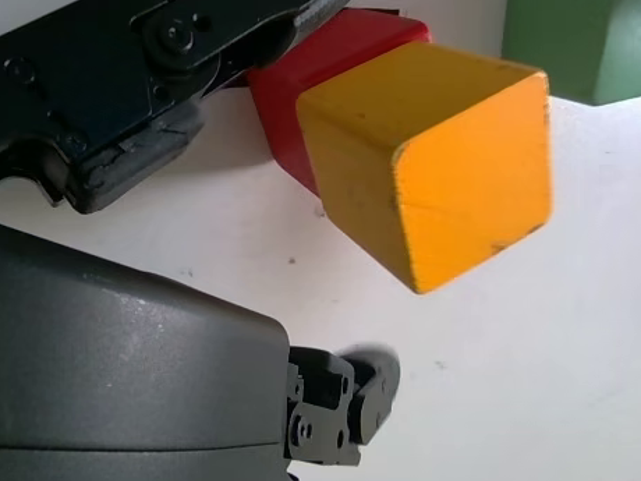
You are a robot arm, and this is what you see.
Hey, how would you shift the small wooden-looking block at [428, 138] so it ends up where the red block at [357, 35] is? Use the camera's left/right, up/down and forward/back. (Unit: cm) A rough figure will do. 0cm to the left / 4cm up / 6cm forward
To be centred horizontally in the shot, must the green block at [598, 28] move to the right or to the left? Left
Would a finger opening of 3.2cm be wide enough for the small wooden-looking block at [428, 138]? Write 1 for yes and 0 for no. 0
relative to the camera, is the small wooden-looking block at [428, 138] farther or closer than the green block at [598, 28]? Closer
